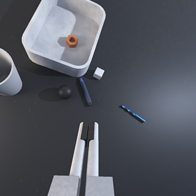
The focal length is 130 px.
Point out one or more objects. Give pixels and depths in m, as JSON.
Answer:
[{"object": "cube", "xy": [98, 73], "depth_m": 0.385}, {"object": "bin", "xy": [56, 31], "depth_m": 0.405}, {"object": "marker", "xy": [85, 92], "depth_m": 0.374}, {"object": "nut", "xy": [73, 39], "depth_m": 0.406}]

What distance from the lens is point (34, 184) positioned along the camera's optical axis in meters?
0.302

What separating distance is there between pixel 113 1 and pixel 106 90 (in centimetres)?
36.2

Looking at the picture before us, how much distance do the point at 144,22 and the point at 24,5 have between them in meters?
0.428

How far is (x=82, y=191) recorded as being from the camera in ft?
1.065

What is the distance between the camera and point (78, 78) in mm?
391

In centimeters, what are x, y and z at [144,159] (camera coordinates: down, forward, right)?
(18.1, 38.6, 13.7)

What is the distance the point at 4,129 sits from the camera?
312 mm

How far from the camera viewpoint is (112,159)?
36.1 centimetres

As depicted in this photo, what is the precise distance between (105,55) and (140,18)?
23.5 centimetres

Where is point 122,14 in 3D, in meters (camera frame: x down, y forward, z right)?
(-0.321, 0.497, 0.095)

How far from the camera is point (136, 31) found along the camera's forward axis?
0.494m

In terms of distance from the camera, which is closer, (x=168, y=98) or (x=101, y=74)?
(x=101, y=74)

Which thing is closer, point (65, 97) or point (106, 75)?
point (65, 97)

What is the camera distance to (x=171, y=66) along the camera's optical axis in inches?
19.57

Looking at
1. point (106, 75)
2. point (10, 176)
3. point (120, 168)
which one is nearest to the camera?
point (10, 176)

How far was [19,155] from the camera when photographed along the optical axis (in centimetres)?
30.8

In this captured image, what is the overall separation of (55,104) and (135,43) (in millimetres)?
357
